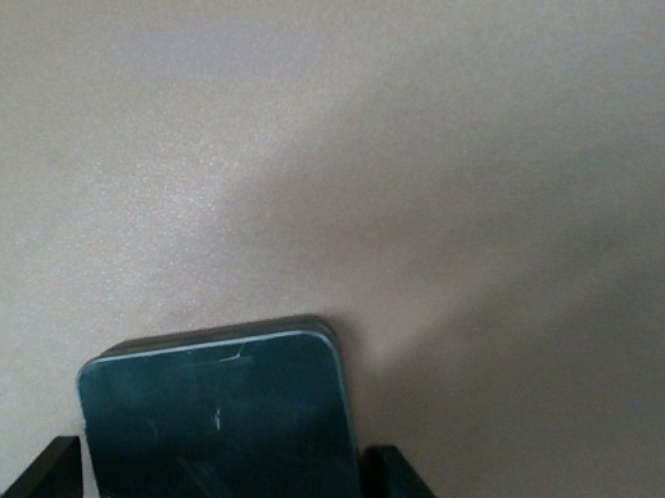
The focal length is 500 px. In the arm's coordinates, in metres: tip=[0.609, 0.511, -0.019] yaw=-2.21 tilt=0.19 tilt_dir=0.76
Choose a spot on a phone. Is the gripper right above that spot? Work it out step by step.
Phone: pixel (222, 449)
Spot straight below the gripper: (231, 452)
Error right in the picture ~ 0.006 m
Error up in the picture ~ 0.014 m
Picture right, in the arm's axes = (cos(yaw), sin(yaw)) = (cos(-2.21), sin(-2.21)) = (-0.597, -0.803)
Picture up, in the arm's axes = (-sin(yaw), cos(yaw)) = (0.803, -0.597)
Move = error right * picture right + error up * picture up = 0.006 * (-0.597, -0.803) + 0.014 * (0.803, -0.597) = (0.008, -0.013) m
Target = tip + move = (0.609, 0.511) + (0.008, -0.013) = (0.617, 0.498) m
Length of the move = sqrt(0.008**2 + (-0.013)**2) = 0.015 m
Lined up (within 0.02 m)? 0.015 < 0.02, so yes
